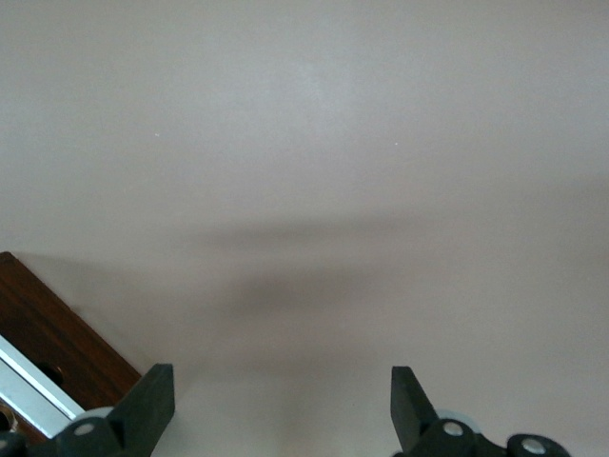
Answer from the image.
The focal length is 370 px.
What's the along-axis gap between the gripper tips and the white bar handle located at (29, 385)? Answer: Roughly 232 millimetres.
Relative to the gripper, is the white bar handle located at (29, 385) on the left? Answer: Yes.
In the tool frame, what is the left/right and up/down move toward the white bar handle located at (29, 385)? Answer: 301 millimetres to the left, 159 millimetres down.
